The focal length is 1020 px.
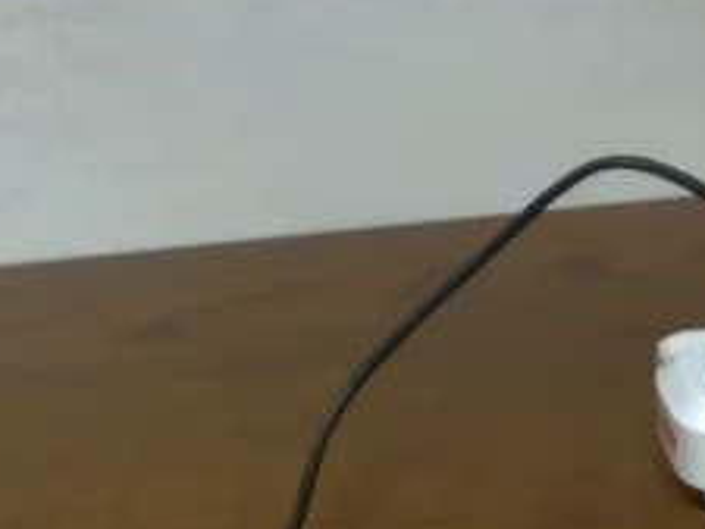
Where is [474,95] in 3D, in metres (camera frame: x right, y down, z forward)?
(0.072, -0.097, 0.595)

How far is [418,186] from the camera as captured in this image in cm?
62.0

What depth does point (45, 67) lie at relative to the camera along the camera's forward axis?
0.599 meters

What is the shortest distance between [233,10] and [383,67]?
0.283 ft

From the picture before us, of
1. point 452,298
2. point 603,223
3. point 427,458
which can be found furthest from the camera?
point 603,223

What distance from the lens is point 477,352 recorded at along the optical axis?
473mm

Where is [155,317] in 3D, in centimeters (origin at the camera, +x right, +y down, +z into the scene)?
(-10.2, 3.0, 55.7)

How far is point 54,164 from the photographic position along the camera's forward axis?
623 millimetres

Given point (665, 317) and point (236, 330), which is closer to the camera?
point (665, 317)

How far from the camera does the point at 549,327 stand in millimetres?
484

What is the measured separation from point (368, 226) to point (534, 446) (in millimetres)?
257

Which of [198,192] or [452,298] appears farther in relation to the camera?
[198,192]

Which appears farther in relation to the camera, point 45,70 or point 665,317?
point 45,70

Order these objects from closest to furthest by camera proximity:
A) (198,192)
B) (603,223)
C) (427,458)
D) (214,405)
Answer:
1. (427,458)
2. (214,405)
3. (603,223)
4. (198,192)

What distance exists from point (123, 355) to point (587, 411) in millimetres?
238

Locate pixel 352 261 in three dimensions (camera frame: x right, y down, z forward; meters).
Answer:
(0.002, -0.001, 0.584)

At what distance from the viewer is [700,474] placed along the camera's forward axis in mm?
324

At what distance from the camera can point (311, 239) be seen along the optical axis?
62.0 cm

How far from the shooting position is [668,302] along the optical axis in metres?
0.489

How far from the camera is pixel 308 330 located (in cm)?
51.7

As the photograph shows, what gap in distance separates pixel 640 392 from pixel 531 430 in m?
0.053

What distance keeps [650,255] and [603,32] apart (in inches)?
5.22
